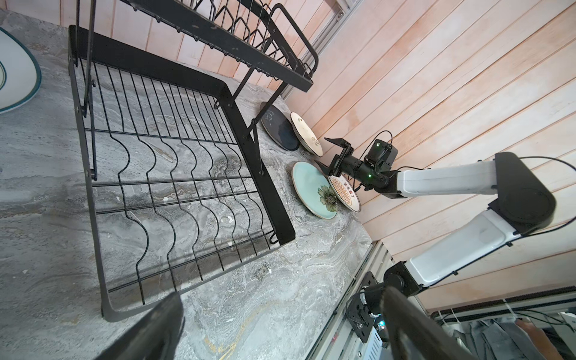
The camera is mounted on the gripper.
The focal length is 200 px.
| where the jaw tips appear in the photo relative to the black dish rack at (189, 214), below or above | below |
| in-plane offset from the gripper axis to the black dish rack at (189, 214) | left: 15.6 cm / down: 10.9 cm |
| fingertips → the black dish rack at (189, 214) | 30.0 cm |
